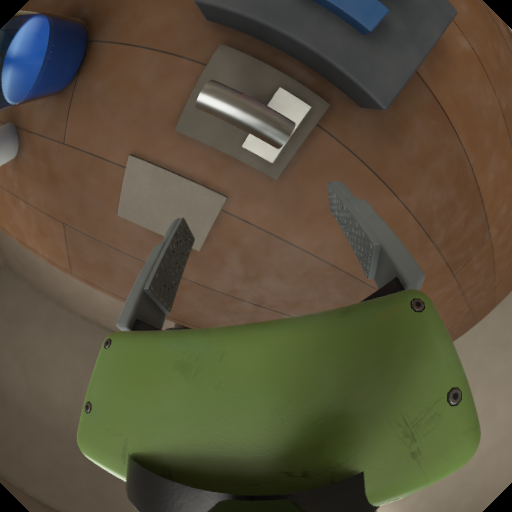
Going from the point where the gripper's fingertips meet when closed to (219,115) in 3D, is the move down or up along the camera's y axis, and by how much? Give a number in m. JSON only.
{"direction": "up", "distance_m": 0.031}

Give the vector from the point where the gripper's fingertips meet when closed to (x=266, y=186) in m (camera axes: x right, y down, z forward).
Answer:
(0.012, -0.045, 0.075)

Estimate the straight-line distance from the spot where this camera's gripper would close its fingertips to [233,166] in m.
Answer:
0.090

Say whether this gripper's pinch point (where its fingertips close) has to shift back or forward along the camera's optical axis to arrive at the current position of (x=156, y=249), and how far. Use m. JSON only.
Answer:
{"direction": "back", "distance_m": 0.026}

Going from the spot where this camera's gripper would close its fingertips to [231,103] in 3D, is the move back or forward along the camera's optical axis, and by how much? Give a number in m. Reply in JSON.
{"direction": "back", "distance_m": 0.073}

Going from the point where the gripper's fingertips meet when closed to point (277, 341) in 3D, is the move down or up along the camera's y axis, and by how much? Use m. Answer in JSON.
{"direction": "down", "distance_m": 0.051}

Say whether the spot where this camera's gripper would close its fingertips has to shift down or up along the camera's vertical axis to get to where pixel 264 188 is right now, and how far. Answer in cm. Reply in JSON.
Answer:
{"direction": "up", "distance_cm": 4.3}

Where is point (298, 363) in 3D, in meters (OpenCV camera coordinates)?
(0.009, 0.023, 0.039)

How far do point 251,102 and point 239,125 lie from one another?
1.2 centimetres

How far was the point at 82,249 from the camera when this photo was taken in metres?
0.273

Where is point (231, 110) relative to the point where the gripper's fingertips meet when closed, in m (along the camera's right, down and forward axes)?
(-0.010, -0.030, -0.071)

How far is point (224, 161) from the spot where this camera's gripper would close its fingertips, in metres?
0.094

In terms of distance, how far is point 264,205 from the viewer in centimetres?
23.4

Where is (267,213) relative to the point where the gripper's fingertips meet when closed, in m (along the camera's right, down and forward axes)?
(0.014, -0.019, 0.098)

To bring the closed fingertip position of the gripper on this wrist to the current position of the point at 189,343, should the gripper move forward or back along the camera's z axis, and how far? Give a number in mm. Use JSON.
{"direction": "back", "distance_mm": 94}

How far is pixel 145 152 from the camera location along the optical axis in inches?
7.29

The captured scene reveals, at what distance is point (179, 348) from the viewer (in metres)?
0.048

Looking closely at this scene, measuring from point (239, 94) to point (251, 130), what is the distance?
0.018m

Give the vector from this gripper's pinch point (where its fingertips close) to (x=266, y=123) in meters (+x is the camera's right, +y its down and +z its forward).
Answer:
(0.005, -0.026, -0.067)

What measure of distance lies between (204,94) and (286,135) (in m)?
0.040
